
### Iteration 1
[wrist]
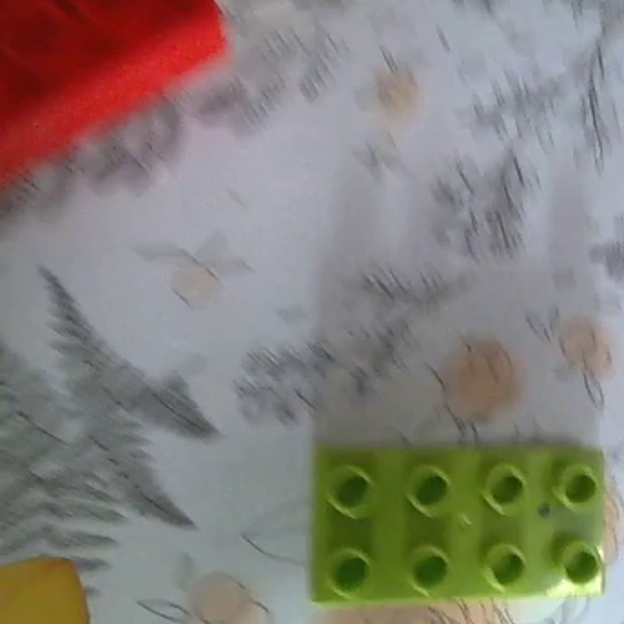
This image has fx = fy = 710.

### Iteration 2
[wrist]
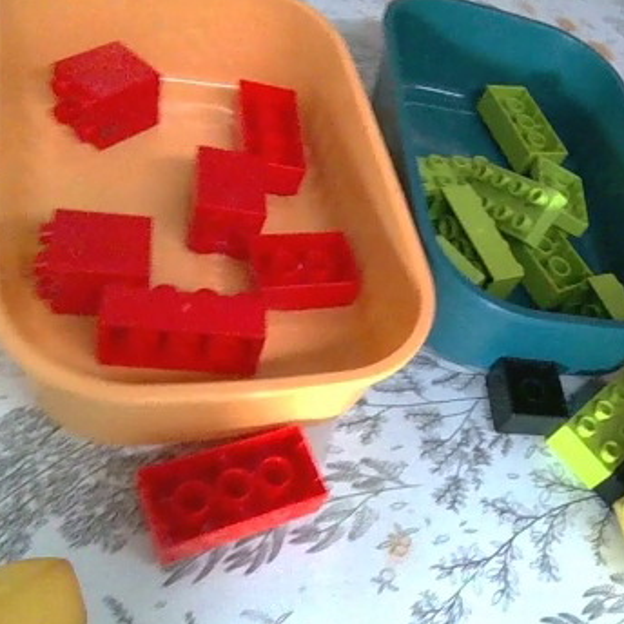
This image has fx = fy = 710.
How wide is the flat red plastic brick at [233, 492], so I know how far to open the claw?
3.6 centimetres
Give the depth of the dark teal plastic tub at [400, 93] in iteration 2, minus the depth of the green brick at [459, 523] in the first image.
21.2 centimetres
